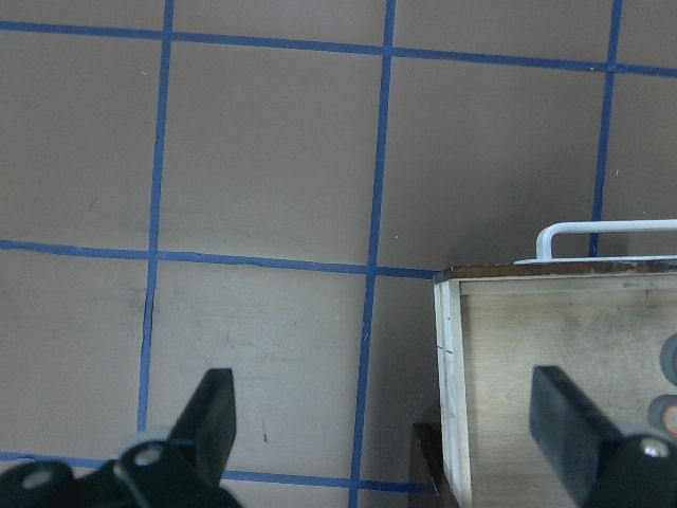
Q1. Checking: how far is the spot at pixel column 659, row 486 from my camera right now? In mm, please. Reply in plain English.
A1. Its depth is about 85 millimetres.

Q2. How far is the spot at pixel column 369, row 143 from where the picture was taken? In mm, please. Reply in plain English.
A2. Estimated at 536 millimetres.

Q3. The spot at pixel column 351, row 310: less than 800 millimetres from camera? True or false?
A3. True

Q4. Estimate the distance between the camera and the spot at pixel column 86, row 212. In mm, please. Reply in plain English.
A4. 536 millimetres.

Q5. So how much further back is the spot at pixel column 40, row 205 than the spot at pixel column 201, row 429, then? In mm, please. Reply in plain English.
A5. Depth difference is 422 millimetres.

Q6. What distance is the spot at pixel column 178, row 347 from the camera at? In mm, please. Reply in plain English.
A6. Close to 539 millimetres.

